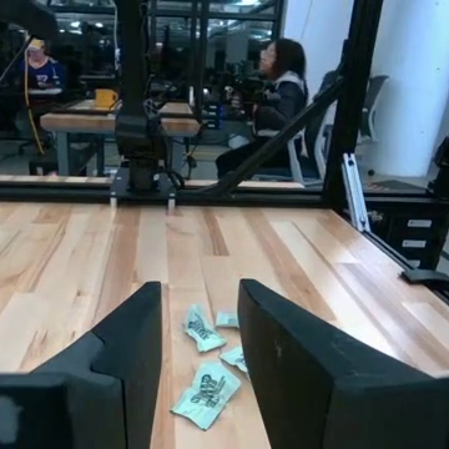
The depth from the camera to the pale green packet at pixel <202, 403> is 31.1 cm.
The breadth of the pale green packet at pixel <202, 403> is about 3.0 cm.
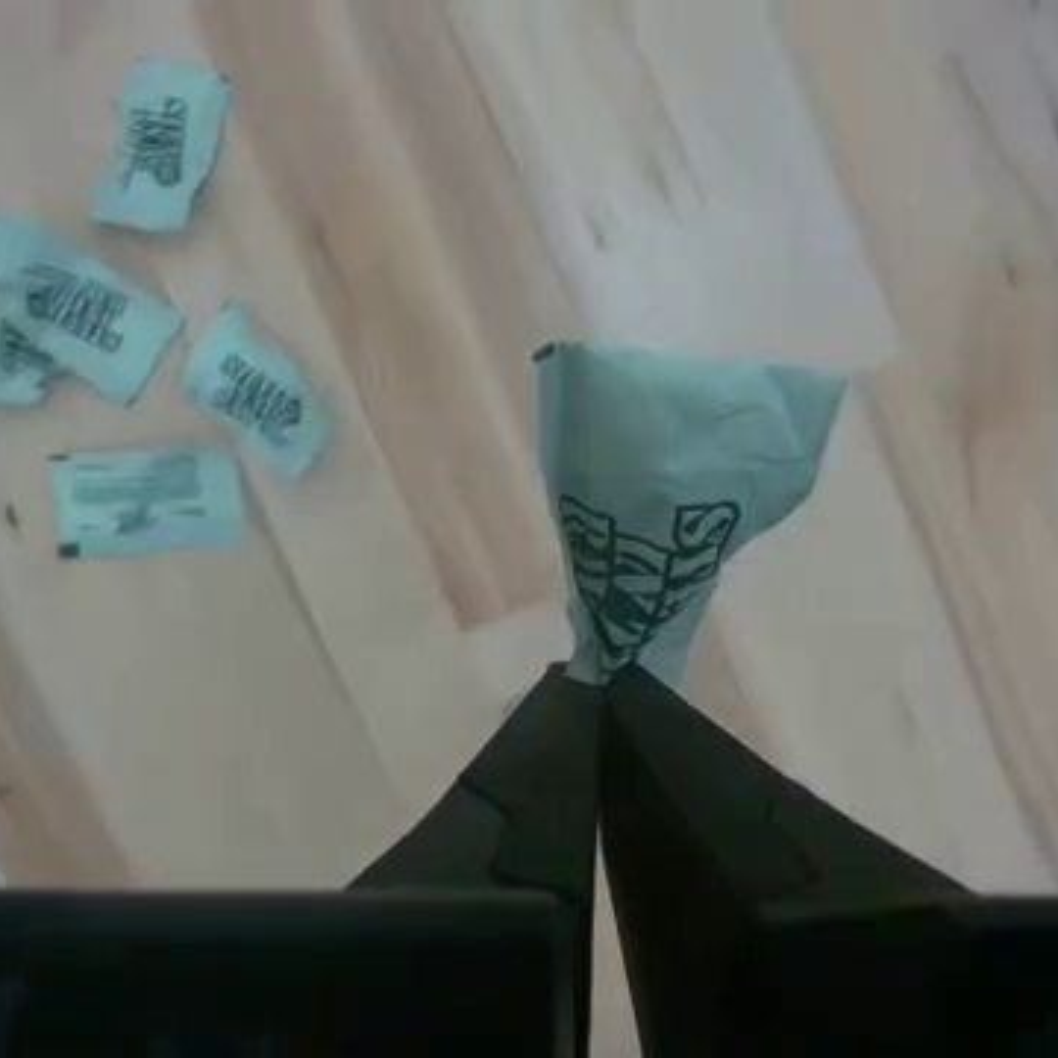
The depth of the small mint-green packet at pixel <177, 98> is 29.9 cm.
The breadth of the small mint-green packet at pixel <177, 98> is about 3.1 cm.
